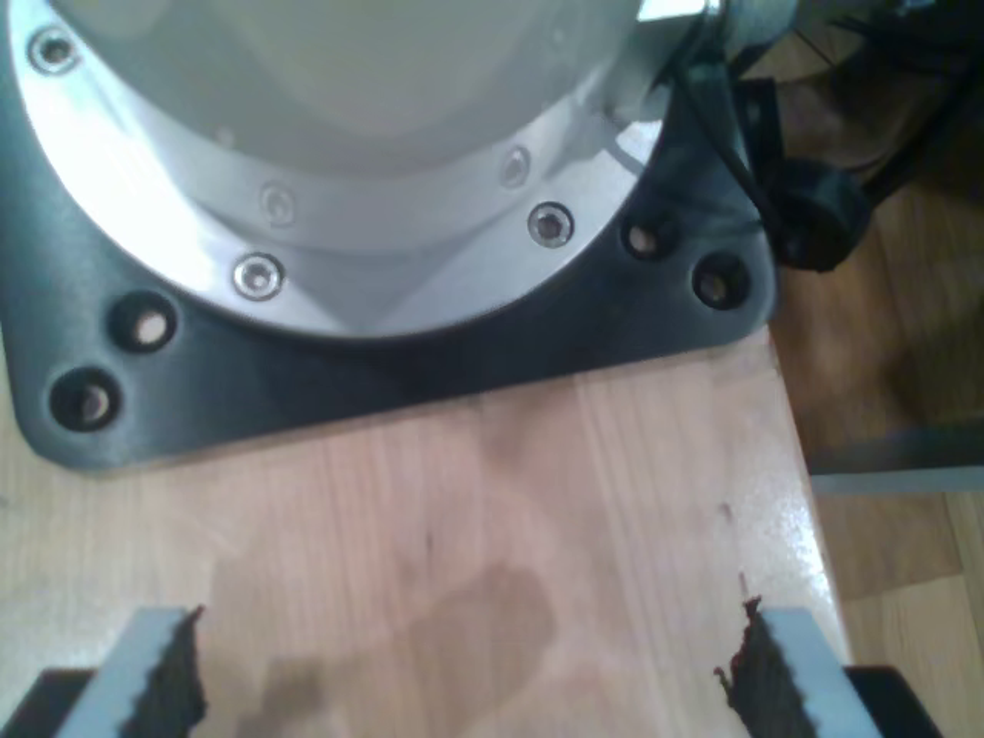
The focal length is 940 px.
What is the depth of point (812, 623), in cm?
12.0
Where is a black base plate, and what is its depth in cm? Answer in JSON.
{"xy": [226, 380], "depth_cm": 17.2}
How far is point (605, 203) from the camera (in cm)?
17.0
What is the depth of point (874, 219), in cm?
105.9
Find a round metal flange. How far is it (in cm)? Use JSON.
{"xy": [425, 249], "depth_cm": 13.2}
